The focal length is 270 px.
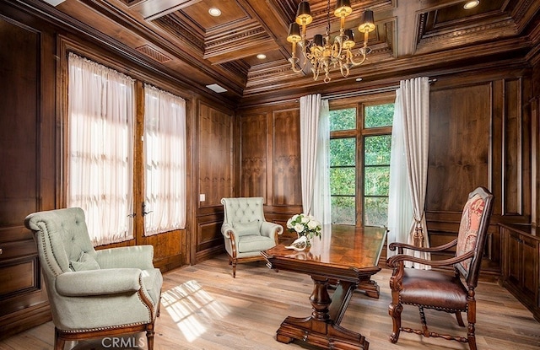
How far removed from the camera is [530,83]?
3.48 metres

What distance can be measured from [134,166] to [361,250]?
9.52 ft

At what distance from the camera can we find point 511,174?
3.58 meters

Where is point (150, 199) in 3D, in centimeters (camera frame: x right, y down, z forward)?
(-165, 34, 369)

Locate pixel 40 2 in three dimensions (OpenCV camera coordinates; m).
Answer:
(-2.09, -1.57, 2.43)

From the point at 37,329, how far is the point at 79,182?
138cm

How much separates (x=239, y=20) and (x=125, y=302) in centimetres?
311

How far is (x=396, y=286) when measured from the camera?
6.99 ft

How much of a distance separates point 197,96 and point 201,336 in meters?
3.59

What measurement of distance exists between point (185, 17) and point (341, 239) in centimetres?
305

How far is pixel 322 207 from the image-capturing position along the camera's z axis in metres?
4.59

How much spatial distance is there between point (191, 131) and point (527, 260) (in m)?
4.61

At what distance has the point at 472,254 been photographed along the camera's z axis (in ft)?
6.80

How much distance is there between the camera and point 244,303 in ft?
9.67

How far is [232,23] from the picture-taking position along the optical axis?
3242 mm

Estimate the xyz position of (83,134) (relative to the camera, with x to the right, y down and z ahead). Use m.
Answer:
(-2.02, -0.44, 2.87)

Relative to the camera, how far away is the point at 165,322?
8.28 ft

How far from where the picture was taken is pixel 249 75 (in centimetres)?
476

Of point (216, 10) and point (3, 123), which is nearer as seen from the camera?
point (3, 123)

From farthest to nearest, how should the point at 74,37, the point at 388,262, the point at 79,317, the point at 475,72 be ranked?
the point at 475,72, the point at 74,37, the point at 388,262, the point at 79,317

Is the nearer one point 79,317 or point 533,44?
point 79,317

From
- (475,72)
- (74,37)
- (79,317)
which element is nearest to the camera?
(79,317)

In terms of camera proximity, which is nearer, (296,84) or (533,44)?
(533,44)
